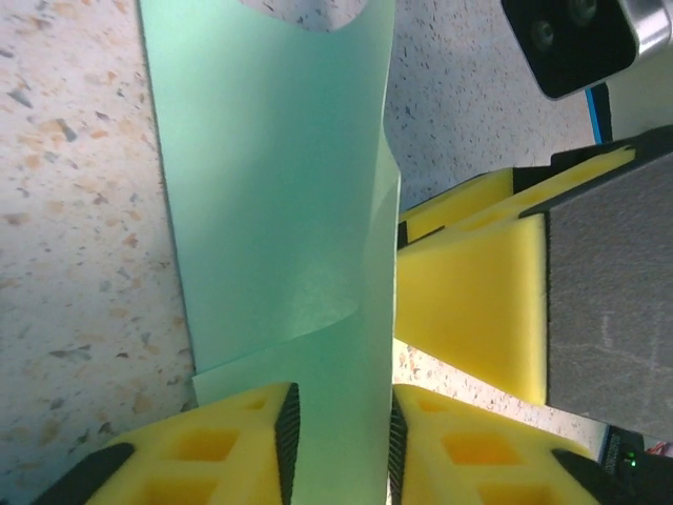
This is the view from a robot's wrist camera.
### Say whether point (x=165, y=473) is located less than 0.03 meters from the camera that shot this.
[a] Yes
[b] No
[b]

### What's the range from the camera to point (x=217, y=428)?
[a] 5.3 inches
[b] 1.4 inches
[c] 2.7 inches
[c]

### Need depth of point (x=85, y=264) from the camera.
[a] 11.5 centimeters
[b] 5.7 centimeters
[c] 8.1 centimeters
[c]

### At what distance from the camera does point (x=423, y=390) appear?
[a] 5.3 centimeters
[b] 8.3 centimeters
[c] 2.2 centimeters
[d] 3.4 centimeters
[b]

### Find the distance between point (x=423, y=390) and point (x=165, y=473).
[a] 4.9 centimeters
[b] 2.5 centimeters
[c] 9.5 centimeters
[a]

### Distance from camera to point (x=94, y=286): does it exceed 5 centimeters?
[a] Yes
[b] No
[a]

